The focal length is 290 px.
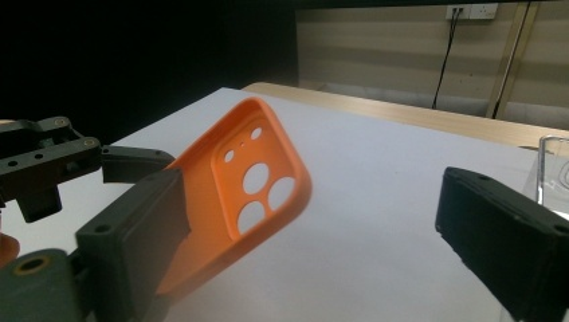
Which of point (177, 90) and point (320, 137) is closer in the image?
point (320, 137)

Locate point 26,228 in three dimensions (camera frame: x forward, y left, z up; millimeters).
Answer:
(340, 302, -80)

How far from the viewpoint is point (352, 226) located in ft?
0.914

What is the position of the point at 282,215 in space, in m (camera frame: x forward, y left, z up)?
(0.112, 0.001, -0.021)

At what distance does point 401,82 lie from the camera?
58.29 inches

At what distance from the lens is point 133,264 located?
0.203 ft

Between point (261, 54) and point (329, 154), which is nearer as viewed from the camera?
point (329, 154)

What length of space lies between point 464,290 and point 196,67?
1390 mm

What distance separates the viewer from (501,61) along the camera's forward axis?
1207 mm

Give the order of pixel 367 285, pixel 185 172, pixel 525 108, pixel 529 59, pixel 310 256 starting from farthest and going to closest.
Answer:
pixel 525 108 > pixel 529 59 > pixel 310 256 > pixel 367 285 > pixel 185 172

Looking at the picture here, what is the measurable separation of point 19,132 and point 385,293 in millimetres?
252

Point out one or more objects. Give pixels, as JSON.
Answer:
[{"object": "case", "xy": [247, 181]}]

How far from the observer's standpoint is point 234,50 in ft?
4.922

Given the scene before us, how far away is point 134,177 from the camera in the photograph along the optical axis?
177mm

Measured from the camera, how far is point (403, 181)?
1.047 ft

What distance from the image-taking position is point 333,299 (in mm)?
222

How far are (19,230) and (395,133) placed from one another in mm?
482

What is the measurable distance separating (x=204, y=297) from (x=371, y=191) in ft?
0.633
